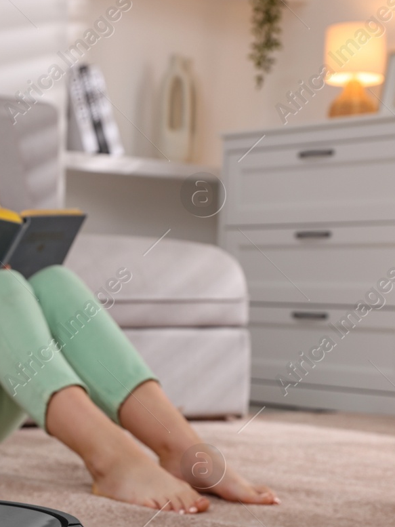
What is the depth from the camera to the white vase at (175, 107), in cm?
368.2
